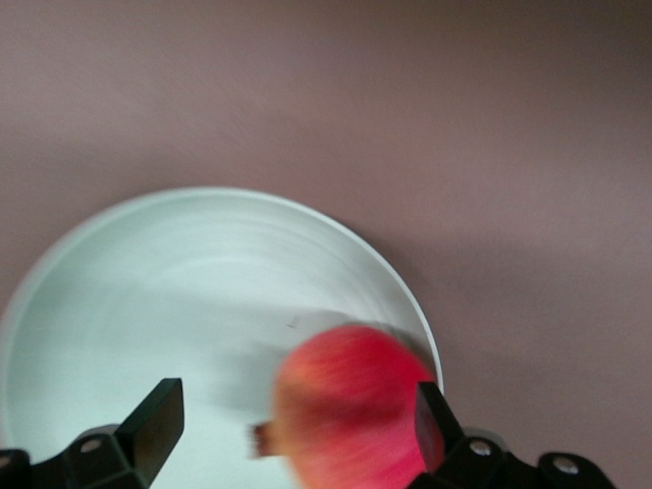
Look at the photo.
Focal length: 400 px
To reach the red fruit at (344, 387), which way would the plate at (196, 285) need to slide across the image, right or left?
[1] left
[2] right

[2]

Toward the plate at (196, 285) in the image: is the red fruit at (344, 387) moved up or down?
[1] down
[2] up

[2]

Moving the gripper 7 centimetres ahead, are its fingertips left short of the plate at (196, 285)?
[1] No
[2] Yes

[1]

